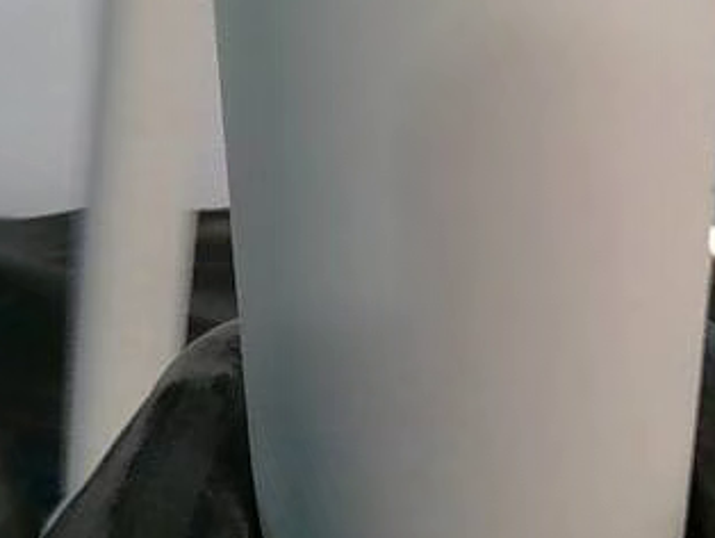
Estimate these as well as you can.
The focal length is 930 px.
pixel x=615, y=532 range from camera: 6.2 cm
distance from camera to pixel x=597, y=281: 5.7 cm
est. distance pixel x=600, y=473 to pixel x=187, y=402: 3.0 cm
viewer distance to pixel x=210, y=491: 6.3 cm
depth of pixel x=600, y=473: 6.0 cm
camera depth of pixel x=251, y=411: 6.7 cm
